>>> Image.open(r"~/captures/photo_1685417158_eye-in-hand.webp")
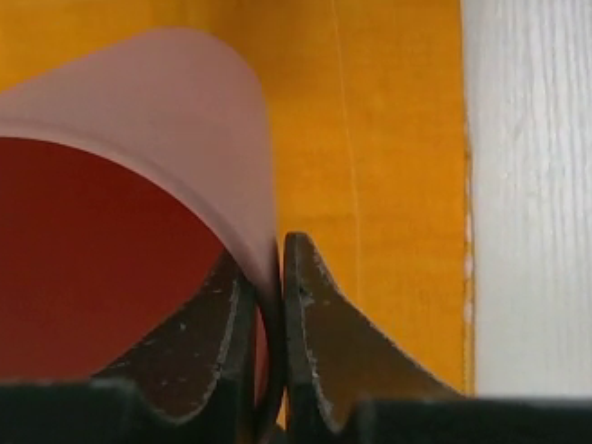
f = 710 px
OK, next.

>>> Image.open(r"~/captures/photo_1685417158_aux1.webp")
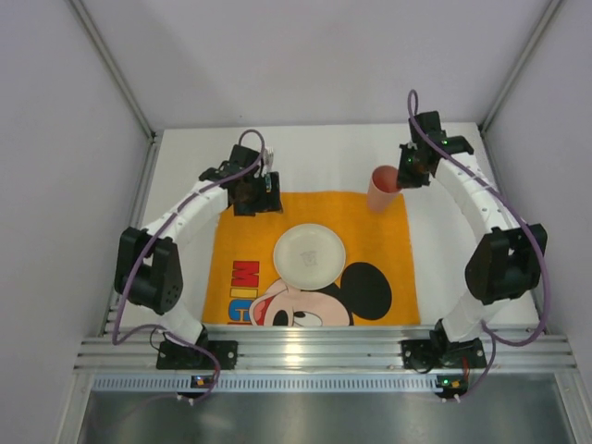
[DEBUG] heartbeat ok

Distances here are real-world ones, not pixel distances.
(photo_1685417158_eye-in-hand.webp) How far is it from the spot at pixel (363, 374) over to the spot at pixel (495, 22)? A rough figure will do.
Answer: About 22 centimeters, straight-line.
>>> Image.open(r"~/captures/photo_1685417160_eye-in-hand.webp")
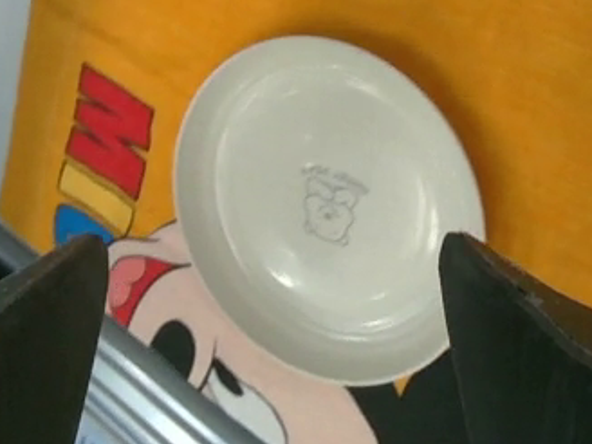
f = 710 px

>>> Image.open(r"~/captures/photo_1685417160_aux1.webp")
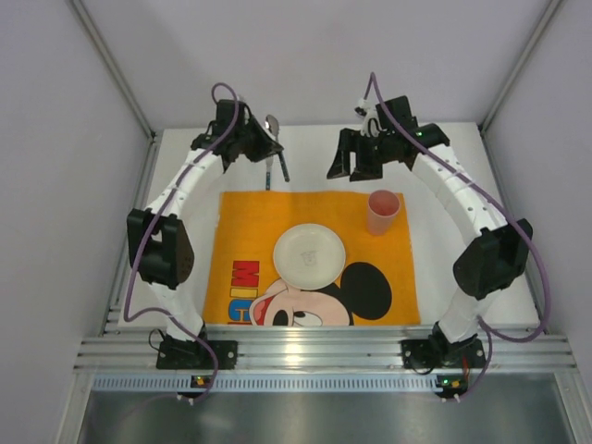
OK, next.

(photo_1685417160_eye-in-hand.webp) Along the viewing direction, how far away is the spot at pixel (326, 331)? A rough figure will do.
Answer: It's 44 centimeters away.
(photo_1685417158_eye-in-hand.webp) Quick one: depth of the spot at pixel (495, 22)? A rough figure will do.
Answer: About 26 centimeters from the camera.
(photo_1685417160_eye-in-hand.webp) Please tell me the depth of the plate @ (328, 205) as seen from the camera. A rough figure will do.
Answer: About 41 centimeters from the camera.
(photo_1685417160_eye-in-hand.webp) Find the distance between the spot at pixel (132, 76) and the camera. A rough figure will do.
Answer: 47 centimeters.
